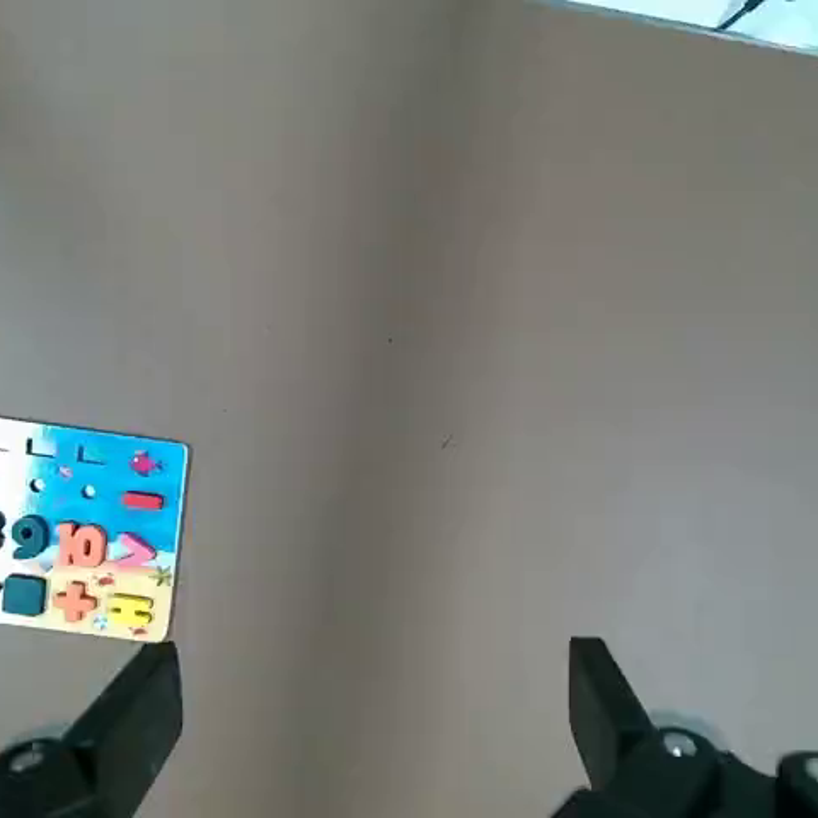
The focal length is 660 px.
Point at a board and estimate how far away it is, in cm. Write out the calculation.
Position in the image: (7, 520)
Edge pixels: (5, 623), (31, 423)
Apparent span = √((31 − 5)² + (623 − 423)²) = 202 px
Physical span ≈ 17.8 cm
Depth = focal length × physical span ÷ apparent span = 660 × 17.8 ÷ 202 = 58.2 cm
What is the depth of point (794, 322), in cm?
57.7
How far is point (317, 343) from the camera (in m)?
0.570
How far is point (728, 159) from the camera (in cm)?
56.8
